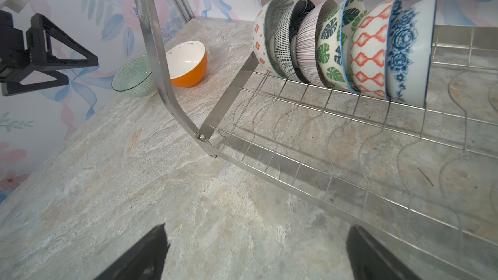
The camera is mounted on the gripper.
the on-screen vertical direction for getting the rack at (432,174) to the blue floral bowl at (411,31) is up
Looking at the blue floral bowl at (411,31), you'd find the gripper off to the left in this shot.
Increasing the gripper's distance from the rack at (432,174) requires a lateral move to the left.
